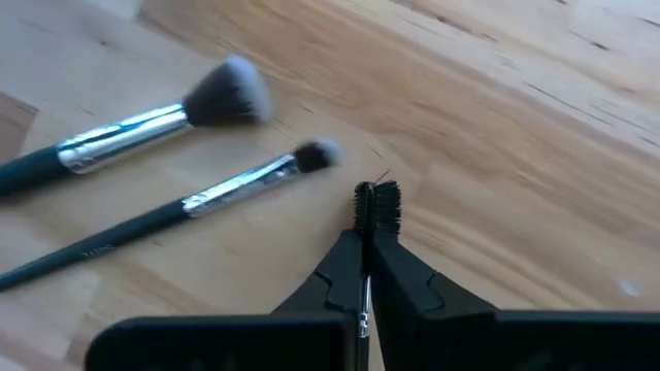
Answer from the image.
What depth would a depth sensor at the camera report for the thin spoolie-tipped brush @ column 376, row 202? Use a full sentence.
=> Seen from the camera, the thin spoolie-tipped brush @ column 376, row 202 lies at a depth of 0.107 m.
Give the depth of the surface at column 568, row 205 relative to the camera. Use a full sentence.
=> The photo places the surface at column 568, row 205 at a depth of 0.105 m.
What's the spatial distance between the surface at column 171, row 37 and the thin spoolie-tipped brush @ column 376, row 202? Use a full sentence.
=> A straight line from the surface at column 171, row 37 to the thin spoolie-tipped brush @ column 376, row 202 would be 0.091 m long.
What's the distance to the surface at column 171, row 37 from the camera position? Use a full sentence.
=> The camera sees the surface at column 171, row 37 at a depth of 0.116 m.
How far away does the surface at column 23, row 175 sit from the point where this was shot? Use a full sentence.
=> Along the camera's viewing axis, the surface at column 23, row 175 is 0.111 m out.
Distance of the surface at column 593, row 211 from the lens? Use a full sentence.
=> In camera coordinates, the surface at column 593, row 211 has a depth of 0.105 m.
